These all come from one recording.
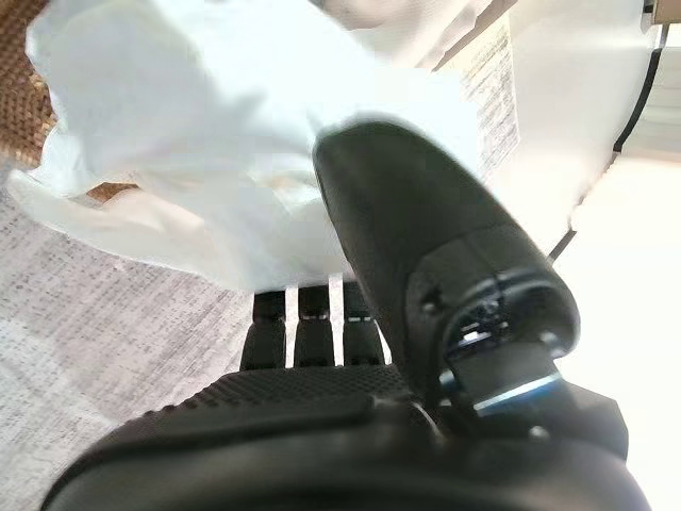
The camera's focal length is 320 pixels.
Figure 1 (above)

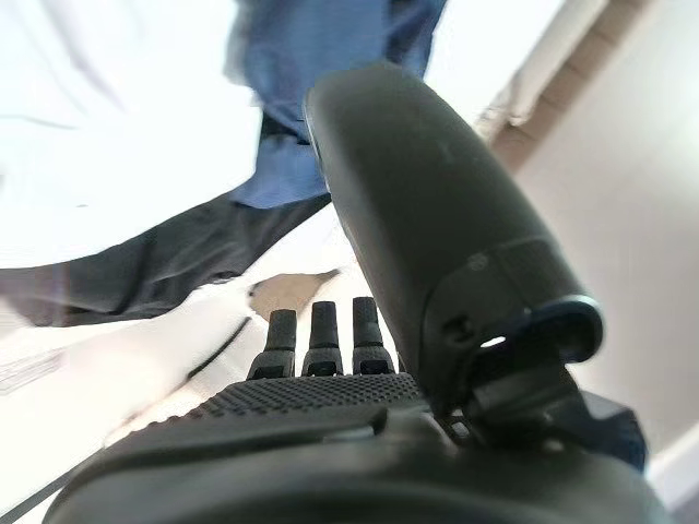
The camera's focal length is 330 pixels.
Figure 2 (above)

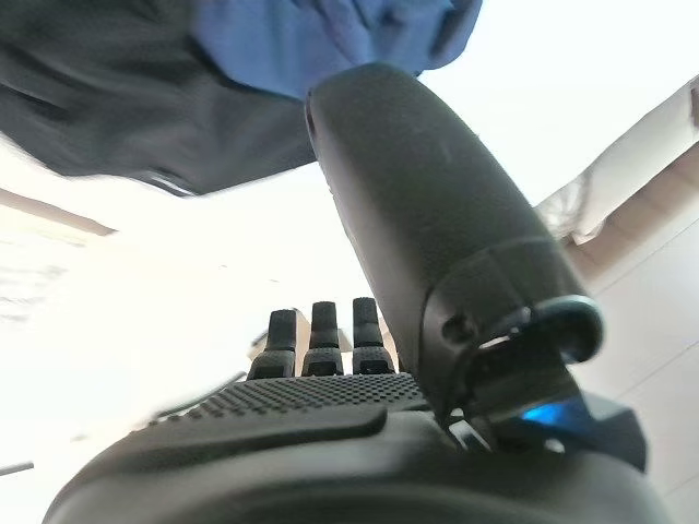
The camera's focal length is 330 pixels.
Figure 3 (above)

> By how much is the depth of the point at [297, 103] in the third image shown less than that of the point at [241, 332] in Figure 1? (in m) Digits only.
0.707
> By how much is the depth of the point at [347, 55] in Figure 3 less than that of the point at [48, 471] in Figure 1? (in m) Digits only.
0.538
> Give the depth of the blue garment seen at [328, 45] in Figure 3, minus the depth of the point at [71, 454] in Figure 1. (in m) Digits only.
-0.572
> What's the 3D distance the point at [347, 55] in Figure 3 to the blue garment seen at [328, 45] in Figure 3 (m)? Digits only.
0.020
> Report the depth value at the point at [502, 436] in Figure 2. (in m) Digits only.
0.053
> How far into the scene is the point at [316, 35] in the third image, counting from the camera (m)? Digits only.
0.287
